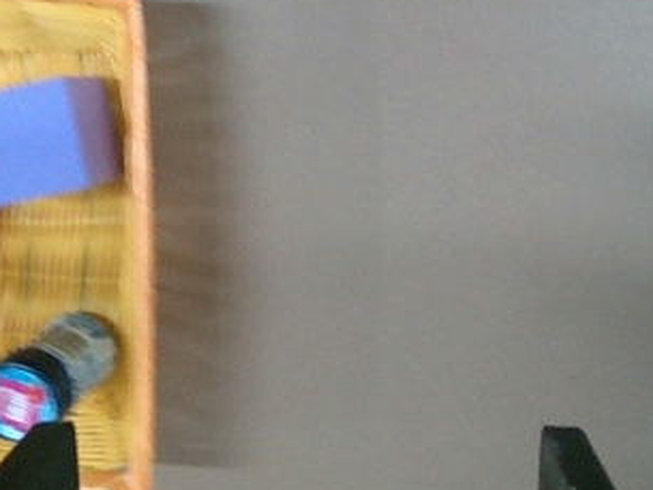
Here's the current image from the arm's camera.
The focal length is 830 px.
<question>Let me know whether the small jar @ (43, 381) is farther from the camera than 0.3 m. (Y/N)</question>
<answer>Y.</answer>
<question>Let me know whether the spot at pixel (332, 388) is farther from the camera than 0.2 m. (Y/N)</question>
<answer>Y.</answer>
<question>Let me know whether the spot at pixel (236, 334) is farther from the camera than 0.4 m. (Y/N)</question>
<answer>Y.</answer>
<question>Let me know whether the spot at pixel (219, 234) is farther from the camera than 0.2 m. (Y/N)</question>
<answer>Y.</answer>
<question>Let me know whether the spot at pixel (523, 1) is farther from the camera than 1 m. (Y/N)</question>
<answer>N.</answer>
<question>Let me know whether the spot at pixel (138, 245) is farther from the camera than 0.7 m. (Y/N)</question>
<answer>N.</answer>
